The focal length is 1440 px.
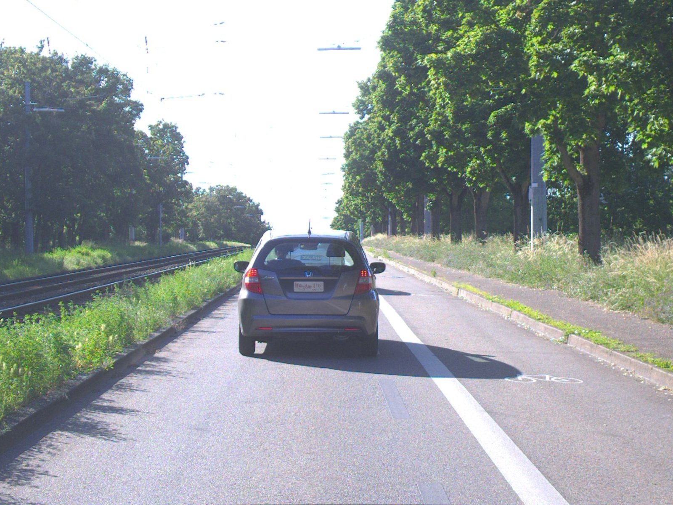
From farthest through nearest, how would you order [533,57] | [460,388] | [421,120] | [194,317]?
[421,120], [533,57], [194,317], [460,388]

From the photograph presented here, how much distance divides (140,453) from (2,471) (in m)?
1.10

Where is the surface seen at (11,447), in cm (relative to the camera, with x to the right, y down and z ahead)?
(-215, 129, 954)

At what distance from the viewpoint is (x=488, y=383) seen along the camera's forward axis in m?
14.5

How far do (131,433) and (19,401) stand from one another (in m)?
0.85

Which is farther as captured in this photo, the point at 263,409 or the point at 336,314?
the point at 336,314

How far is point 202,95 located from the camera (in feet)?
146

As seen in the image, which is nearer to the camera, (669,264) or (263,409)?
(263,409)

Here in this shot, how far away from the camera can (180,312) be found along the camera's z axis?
2034 centimetres

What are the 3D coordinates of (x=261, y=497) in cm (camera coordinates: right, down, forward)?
(-43, 139, 826)

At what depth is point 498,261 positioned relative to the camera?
43.6 m

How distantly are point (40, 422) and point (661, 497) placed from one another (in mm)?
4556

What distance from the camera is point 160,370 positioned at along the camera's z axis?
1546 centimetres

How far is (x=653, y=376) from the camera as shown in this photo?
50.3 ft

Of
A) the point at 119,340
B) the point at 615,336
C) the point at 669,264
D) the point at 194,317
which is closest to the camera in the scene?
the point at 119,340

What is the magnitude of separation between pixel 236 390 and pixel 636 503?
605 centimetres

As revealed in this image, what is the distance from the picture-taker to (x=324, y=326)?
16.0 metres

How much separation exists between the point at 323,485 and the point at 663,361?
767 cm

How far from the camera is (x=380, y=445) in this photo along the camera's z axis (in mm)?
10246

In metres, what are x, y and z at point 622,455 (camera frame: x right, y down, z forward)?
(2.00, 1.41, 10.09)

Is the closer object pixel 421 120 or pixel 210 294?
pixel 210 294

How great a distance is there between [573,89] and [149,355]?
16035mm

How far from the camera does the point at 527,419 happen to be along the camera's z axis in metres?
11.8
